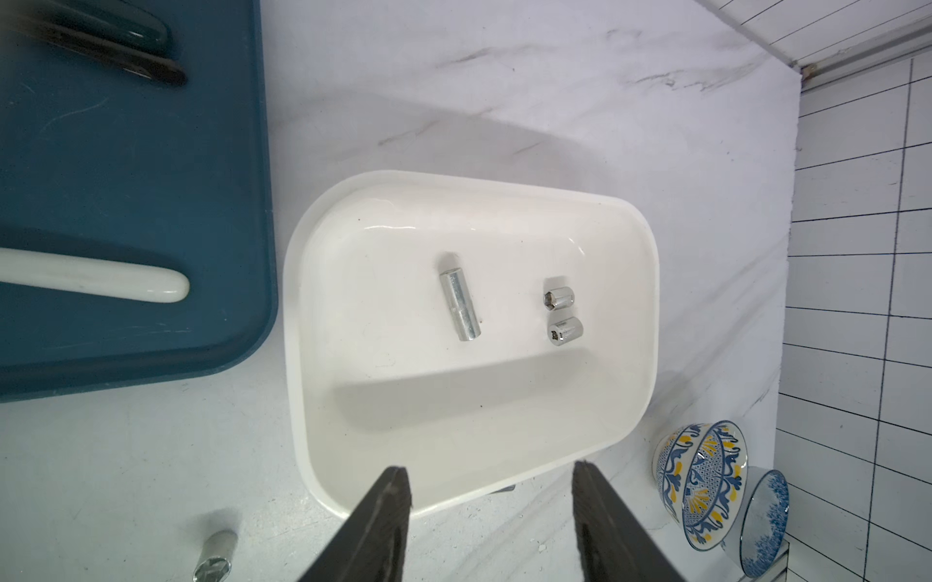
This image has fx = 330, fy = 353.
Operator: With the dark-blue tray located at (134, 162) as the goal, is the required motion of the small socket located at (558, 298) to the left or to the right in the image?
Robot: left
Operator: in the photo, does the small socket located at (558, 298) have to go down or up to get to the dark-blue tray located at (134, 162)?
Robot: up
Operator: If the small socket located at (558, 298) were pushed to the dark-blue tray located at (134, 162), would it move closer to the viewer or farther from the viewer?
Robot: closer
